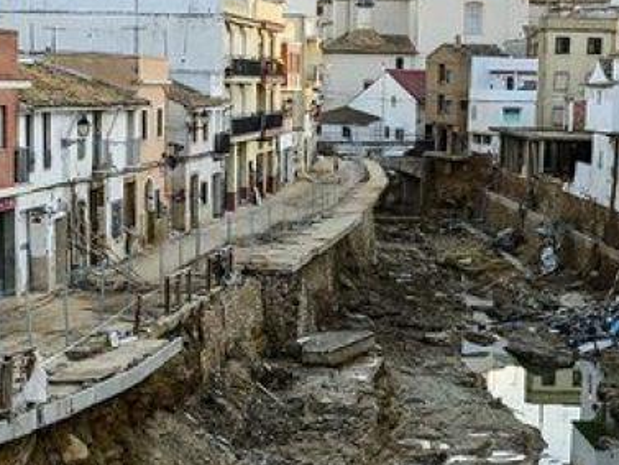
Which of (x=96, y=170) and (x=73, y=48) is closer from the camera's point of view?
(x=96, y=170)

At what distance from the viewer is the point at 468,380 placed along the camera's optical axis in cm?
4102

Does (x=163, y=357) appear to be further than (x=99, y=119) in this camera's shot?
No

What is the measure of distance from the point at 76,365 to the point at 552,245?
146 ft

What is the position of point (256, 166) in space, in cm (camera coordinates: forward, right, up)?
(6511, -257, 321)

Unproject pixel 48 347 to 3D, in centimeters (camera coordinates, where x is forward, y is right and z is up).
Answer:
(2670, -524, -231)

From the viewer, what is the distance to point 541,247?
223 feet

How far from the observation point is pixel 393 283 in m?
57.6

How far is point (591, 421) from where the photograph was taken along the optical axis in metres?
38.1

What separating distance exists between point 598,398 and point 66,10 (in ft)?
91.8

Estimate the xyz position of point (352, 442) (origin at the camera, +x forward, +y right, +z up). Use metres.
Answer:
(31.65, 1.02, -5.04)

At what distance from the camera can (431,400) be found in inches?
1500

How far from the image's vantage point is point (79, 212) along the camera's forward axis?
3902 cm

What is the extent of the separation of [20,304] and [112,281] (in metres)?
3.74

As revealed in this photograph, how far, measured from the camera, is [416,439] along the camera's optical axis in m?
34.1

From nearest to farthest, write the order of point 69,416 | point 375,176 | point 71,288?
point 69,416 < point 71,288 < point 375,176

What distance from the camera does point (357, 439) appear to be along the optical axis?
32.0 m

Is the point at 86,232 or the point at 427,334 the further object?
the point at 427,334

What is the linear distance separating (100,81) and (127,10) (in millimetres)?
12680

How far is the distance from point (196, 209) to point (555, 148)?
30.1m

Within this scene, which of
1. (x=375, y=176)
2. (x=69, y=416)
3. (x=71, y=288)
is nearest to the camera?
(x=69, y=416)

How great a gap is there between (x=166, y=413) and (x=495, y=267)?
39111 mm

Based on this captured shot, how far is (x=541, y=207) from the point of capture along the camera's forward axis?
2890 inches
